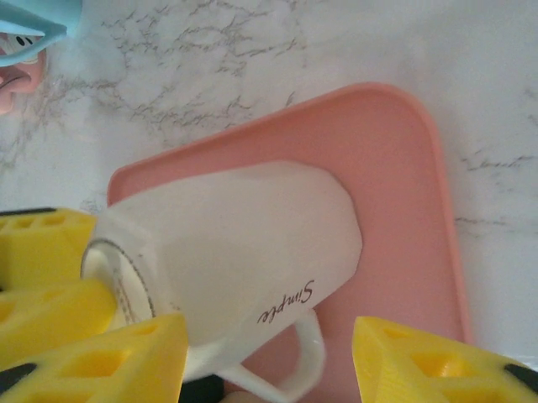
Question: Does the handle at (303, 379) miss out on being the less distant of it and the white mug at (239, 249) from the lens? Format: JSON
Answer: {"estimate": "yes"}

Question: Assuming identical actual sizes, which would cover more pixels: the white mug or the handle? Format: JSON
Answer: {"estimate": "the white mug"}

